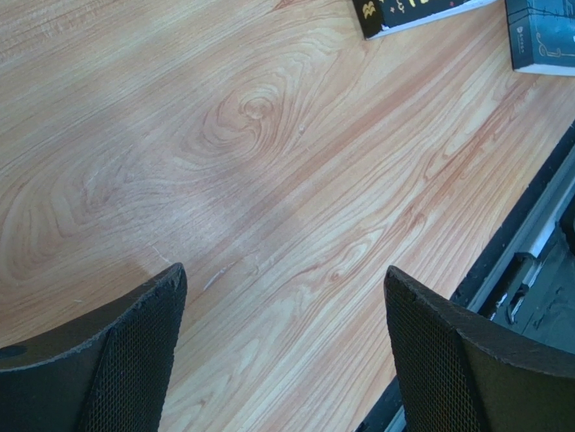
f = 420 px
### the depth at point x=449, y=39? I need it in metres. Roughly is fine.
Its depth is about 0.28 m.

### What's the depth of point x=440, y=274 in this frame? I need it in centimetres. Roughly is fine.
It's roughly 26 cm from the lens.

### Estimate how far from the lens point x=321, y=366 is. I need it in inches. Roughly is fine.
The depth is 8 in.

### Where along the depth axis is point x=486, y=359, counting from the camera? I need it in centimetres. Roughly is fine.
It's 7 cm away.

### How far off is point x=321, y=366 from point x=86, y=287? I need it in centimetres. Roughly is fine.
12 cm

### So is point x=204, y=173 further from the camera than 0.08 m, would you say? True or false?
true

